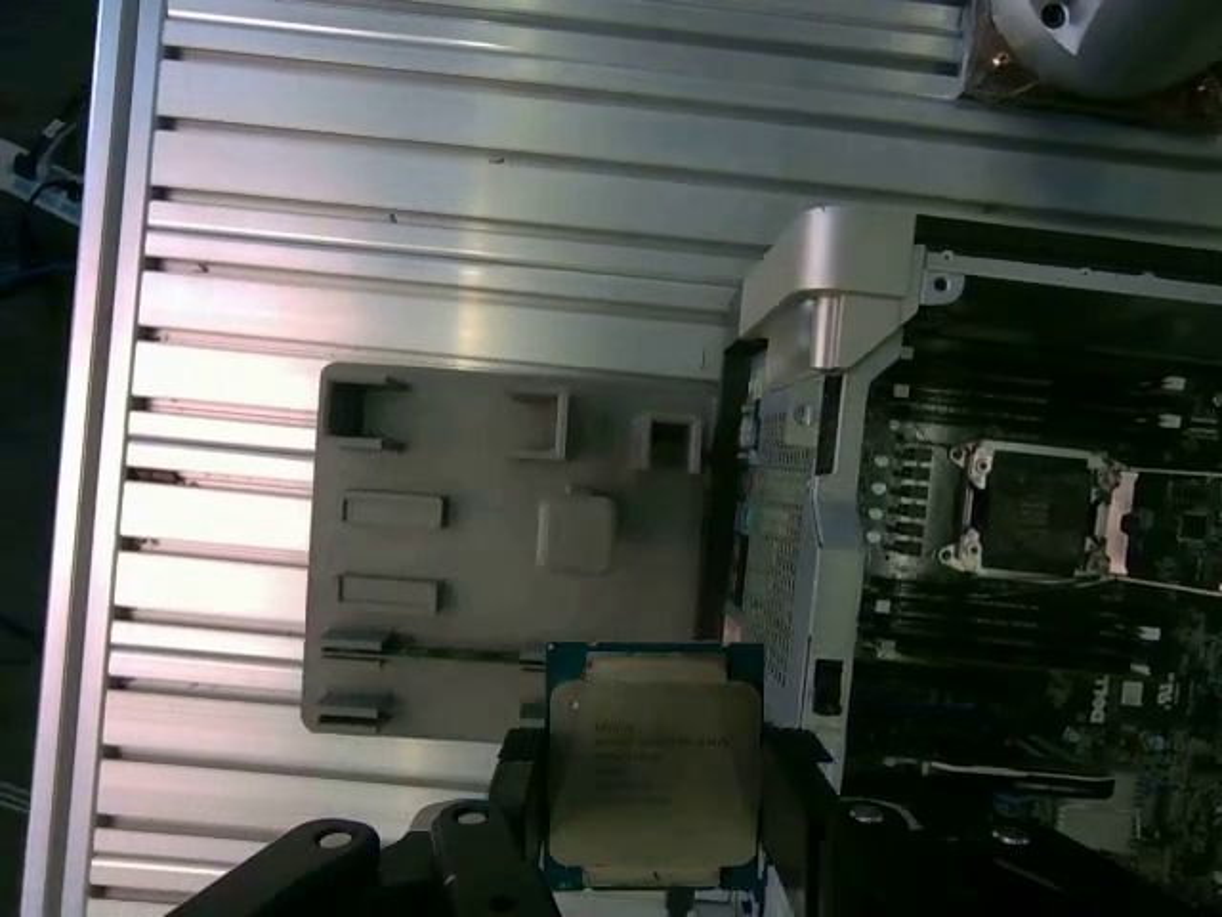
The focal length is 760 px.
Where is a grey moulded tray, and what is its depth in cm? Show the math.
Position in the image: (503, 514)
Edge pixels: (312, 546), (697, 567)
Size in pixels = √((697 − 312)² + (567 − 546)²) = 386 px
Real size ≈ 21.5 cm
Distance = focal length × real size / size in pixels = 760 × 21.5 / 386 = 42.3 cm
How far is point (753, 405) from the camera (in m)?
0.397
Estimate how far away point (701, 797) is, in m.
0.152
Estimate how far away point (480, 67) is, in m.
0.427
